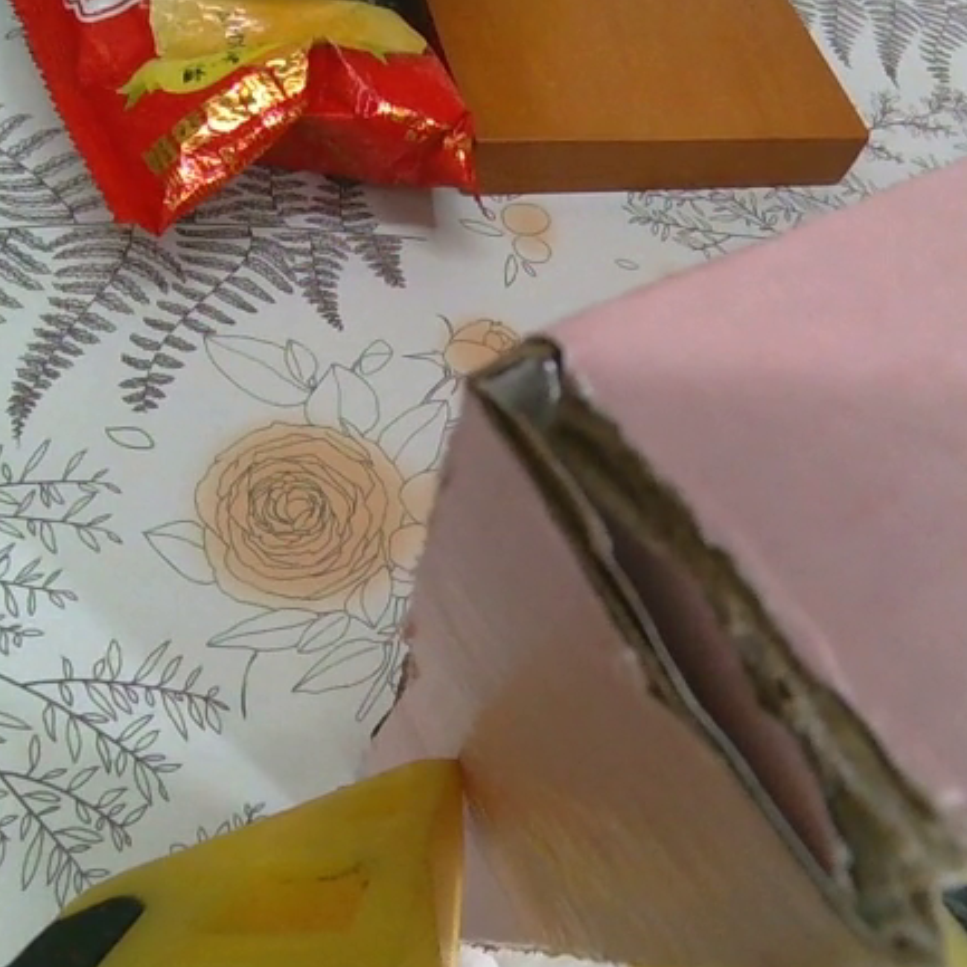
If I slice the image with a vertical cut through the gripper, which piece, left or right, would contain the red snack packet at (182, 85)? Left.
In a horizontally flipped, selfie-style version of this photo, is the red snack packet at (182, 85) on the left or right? Right.
